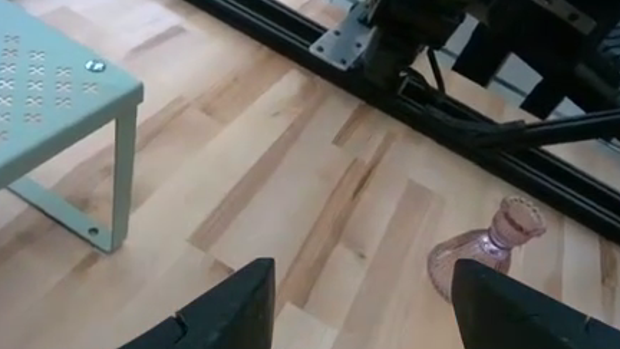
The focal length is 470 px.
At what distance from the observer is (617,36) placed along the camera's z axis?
0.705 m

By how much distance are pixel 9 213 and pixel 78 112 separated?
15.3cm

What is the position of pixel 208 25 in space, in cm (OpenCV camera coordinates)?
(-11.7, -17.3, 55.2)

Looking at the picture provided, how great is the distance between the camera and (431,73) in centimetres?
62.5

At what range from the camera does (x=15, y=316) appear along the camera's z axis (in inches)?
10.79

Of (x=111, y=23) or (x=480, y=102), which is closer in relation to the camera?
(x=111, y=23)

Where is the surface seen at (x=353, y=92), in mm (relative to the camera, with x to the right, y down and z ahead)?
(51, -94, 545)

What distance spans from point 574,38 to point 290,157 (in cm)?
24.8

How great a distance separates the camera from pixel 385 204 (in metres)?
0.437

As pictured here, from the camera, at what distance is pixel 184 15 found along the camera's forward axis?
550mm

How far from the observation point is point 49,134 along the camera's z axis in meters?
0.202

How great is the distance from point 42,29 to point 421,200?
0.342m

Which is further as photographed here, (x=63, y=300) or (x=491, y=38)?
(x=491, y=38)

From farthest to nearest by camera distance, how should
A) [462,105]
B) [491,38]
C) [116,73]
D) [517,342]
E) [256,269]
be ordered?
[491,38] > [462,105] > [116,73] > [256,269] > [517,342]

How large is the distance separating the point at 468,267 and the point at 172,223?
0.290 metres

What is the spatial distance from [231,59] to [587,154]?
472 millimetres

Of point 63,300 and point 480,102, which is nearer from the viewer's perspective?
point 63,300

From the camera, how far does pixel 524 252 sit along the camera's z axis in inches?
17.76

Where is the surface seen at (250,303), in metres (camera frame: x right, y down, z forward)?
(-0.010, 0.023, 0.081)

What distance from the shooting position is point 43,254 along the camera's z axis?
30.6 centimetres

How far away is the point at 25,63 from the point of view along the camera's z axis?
0.737 ft

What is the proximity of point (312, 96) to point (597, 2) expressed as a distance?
287 millimetres

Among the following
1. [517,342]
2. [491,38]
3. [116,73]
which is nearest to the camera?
[517,342]
